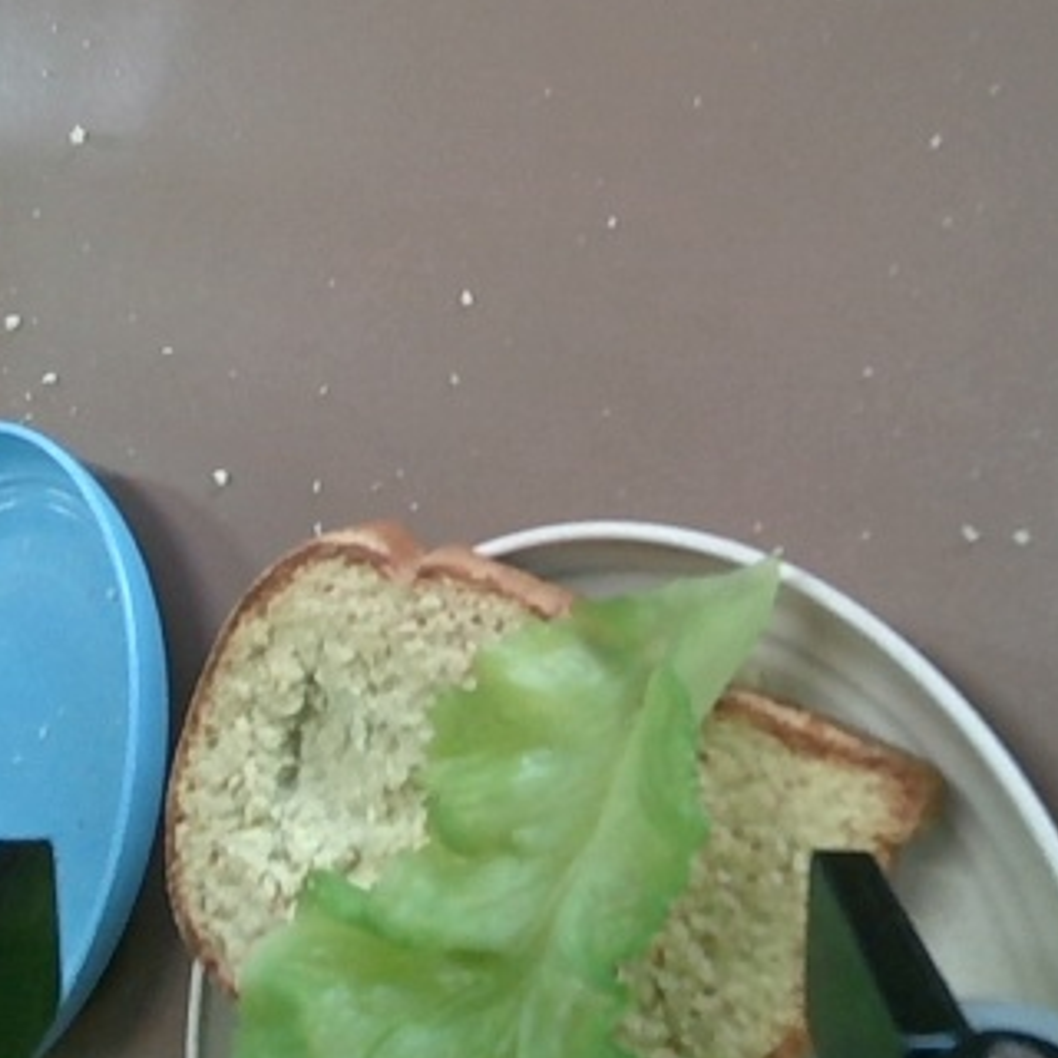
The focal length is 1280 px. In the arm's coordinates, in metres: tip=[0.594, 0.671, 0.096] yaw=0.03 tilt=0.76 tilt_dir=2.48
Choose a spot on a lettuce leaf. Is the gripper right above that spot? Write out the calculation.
Lettuce leaf: at (428, 1049)
Going straight down, the gripper lands at: (546, 875)
Gap right in the picture ≈ -0.014 m
Gap up in the picture ≈ -0.023 m
Picture right, in the arm's axes = (cos(yaw), sin(yaw)) = (cos(0.03), sin(0.03)) = (1.000, 0.030)
Picture up, in the arm's axes = (-sin(yaw), cos(yaw)) = (-0.030, 1.000)
Move = gap right · picture right + gap up · picture up = -0.014 · (1.000, 0.030) + (-0.023) · (-0.030, 1.000) = (-0.013, -0.023) m
New position = tip + move = (0.594, 0.671) + (-0.013, -0.023) = (0.581, 0.648) m
Length of the move = √((-0.013)² + (-0.023)²) = 0.026 m
Lined up (within 0.02 m)? 0.026 ≥ 0.02, so no
